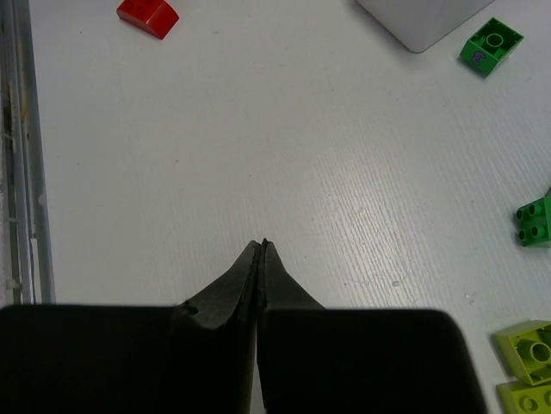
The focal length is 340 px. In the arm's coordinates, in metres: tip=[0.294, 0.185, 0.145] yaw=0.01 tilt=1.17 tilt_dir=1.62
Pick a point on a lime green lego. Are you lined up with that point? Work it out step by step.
Lime green lego: at (525, 342)
Where the gripper would land if lowered vertically: (284, 277)
Offset right in the image ≈ 0.169 m
Offset up in the image ≈ -0.047 m
Image right, in the arm's axes = (cos(yaw), sin(yaw)) = (cos(0.01), sin(0.01)) = (1.000, 0.010)
Image up, in the arm's axes = (-sin(yaw), cos(yaw)) = (-0.010, 1.000)
Move = offset right × image right + offset up × image up = 0.169 × (1.000, 0.010) + (-0.047) × (-0.010, 1.000) = (0.169, -0.045) m
Target = tip + move = (0.294, 0.185) + (0.169, -0.045) = (0.463, 0.140) m
Length of the move = √(0.169² + (-0.045)²) = 0.175 m
Lined up (within 0.02 m)? 0.175 ≥ 0.02, so no
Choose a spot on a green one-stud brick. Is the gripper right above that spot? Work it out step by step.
Green one-stud brick: at (492, 43)
Where the gripper would land if lowered vertically: (284, 277)
Offset right in the image ≈ 0.184 m
Offset up in the image ≈ 0.196 m
Image right, in the arm's axes = (cos(yaw), sin(yaw)) = (cos(0.01), sin(0.01)) = (1.000, 0.010)
Image up, in the arm's axes = (-sin(yaw), cos(yaw)) = (-0.010, 1.000)
Move = offset right × image right + offset up × image up = 0.184 × (1.000, 0.010) + 0.196 × (-0.010, 1.000) = (0.182, 0.198) m
Target = tip + move = (0.294, 0.185) + (0.182, 0.198) = (0.476, 0.383) m
Length of the move = √(0.182² + 0.198²) = 0.269 m
Lined up (within 0.02 m)? 0.269 ≥ 0.02, so no
